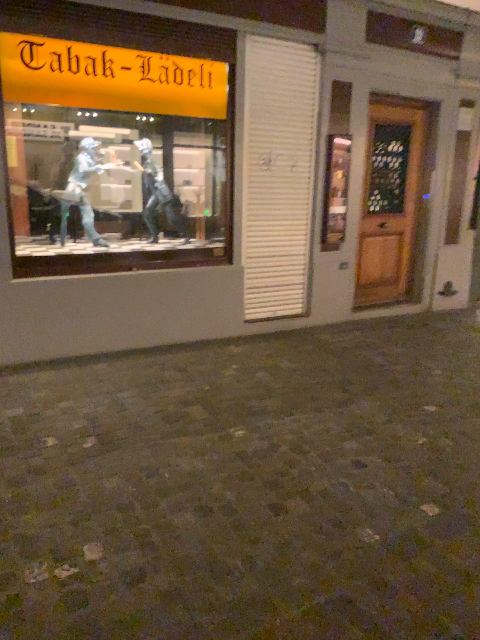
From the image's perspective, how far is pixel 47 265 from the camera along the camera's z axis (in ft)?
13.4

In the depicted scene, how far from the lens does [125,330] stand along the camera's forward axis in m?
4.40

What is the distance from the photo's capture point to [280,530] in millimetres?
2293

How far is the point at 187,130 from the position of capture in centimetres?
462

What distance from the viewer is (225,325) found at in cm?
487

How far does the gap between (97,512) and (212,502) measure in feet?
1.68

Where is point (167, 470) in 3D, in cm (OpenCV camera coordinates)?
(-36, 79, 269)

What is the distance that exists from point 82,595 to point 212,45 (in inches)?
159

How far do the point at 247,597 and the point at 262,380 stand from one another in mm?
2089

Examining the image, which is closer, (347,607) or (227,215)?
(347,607)

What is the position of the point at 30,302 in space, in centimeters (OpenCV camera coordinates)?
(-156, -8, 397)

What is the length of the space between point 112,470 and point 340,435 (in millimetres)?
1328

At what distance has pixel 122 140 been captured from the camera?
14.7ft

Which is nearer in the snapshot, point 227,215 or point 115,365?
point 115,365

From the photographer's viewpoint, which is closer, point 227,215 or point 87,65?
point 87,65

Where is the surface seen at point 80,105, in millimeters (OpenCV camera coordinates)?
(-1181, -1545, 3953)

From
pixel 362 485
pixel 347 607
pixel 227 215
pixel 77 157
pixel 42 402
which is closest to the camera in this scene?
pixel 347 607

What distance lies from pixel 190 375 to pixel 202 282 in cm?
104

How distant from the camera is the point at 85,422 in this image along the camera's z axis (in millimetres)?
3145

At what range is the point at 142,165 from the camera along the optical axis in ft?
15.1

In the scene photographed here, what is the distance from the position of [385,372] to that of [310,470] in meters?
1.67

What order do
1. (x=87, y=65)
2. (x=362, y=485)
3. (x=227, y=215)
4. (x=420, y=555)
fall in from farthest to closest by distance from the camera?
(x=227, y=215), (x=87, y=65), (x=362, y=485), (x=420, y=555)

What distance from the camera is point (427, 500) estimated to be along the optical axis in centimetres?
255
